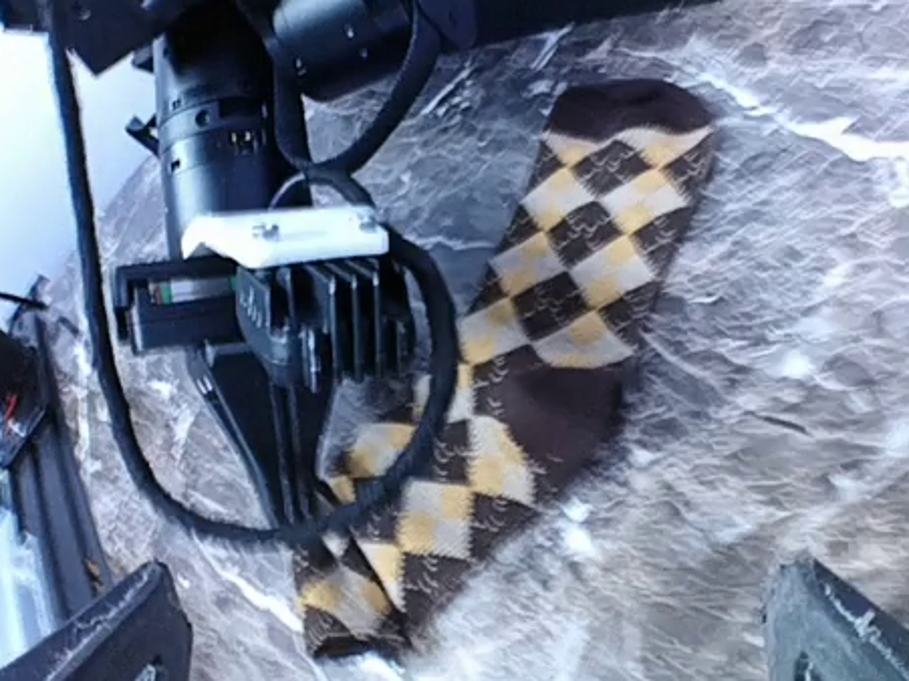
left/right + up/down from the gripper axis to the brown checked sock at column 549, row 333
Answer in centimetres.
Right: 2.5 cm; down: 3.9 cm
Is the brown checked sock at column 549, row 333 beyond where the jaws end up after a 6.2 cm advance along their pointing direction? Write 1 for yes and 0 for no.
1
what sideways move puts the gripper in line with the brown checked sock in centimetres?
Right: 2.5 cm
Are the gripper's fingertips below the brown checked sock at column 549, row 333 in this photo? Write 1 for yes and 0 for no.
1
